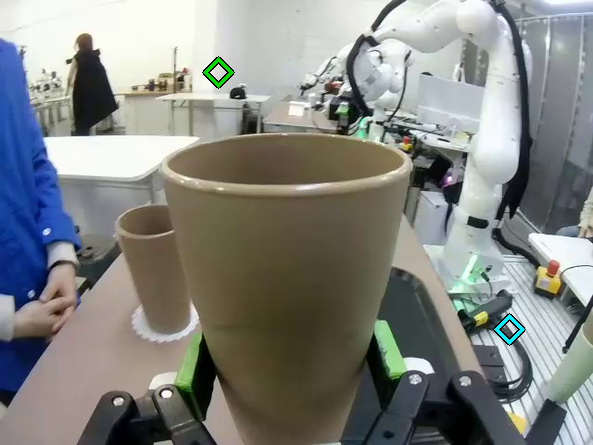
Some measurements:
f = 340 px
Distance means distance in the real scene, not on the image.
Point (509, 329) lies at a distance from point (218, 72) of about one hundred thirty-eight inches.
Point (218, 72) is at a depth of one hundred twenty-nine inches.
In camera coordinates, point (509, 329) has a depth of twenty-six inches.
